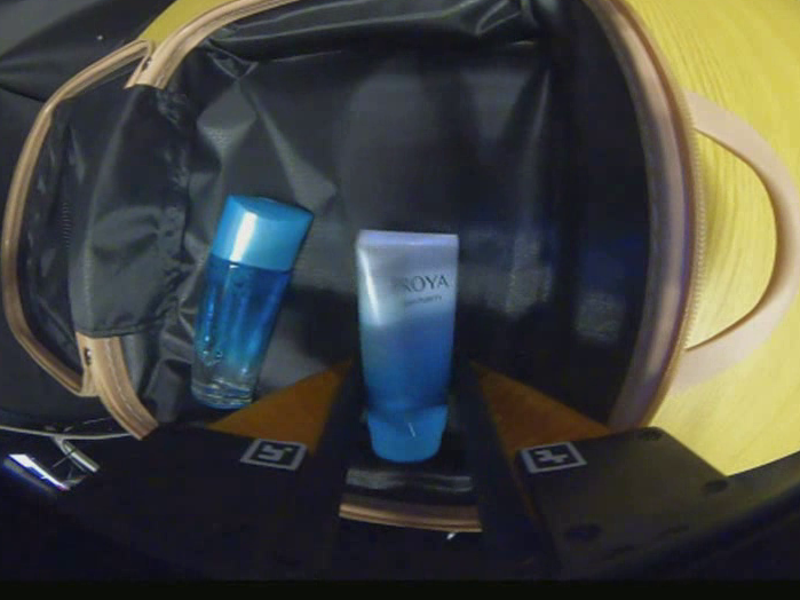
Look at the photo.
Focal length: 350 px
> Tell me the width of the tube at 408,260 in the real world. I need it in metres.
0.035m.
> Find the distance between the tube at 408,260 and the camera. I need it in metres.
0.118m.
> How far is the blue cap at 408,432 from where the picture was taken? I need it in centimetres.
13.1cm.
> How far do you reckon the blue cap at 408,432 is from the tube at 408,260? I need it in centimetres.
8.5cm.
